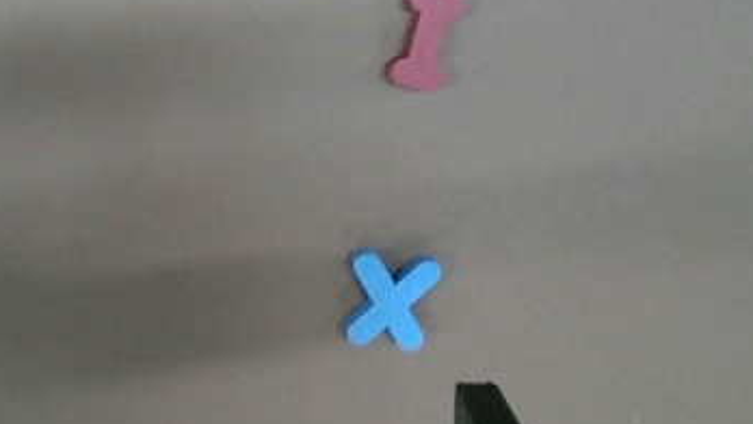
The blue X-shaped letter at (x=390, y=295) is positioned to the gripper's right.
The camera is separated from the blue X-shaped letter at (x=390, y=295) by 0.27 m.
